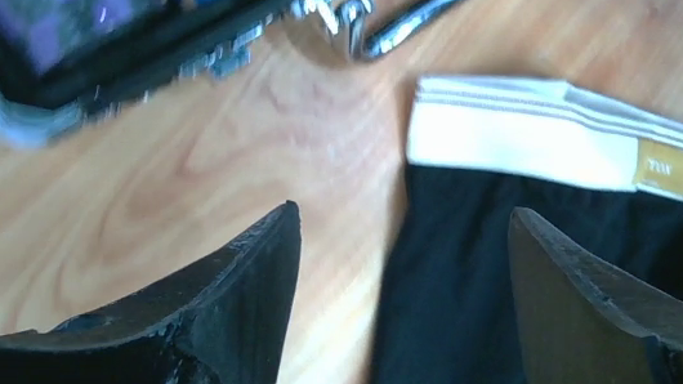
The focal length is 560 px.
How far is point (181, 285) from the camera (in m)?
0.09
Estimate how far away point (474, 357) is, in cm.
24.1
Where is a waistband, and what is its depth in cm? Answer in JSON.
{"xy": [510, 125], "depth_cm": 24.4}
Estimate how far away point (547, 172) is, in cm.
25.2
